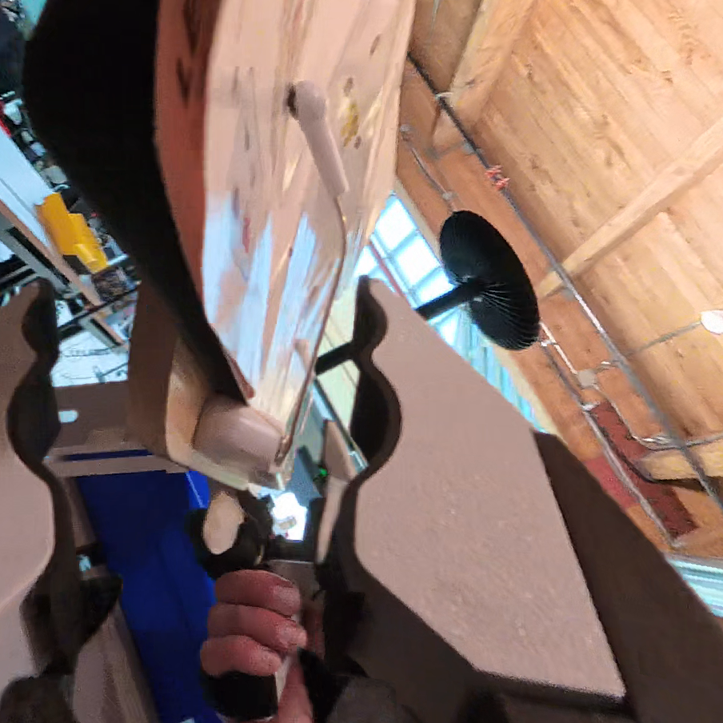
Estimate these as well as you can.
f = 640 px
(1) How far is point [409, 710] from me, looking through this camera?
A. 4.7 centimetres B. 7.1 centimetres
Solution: B
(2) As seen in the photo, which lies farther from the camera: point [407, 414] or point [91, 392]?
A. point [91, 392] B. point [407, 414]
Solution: A
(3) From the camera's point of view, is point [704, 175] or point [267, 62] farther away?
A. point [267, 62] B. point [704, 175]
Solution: B
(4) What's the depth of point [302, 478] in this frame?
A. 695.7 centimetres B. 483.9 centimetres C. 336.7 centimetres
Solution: B
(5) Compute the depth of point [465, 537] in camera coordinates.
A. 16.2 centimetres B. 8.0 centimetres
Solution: B
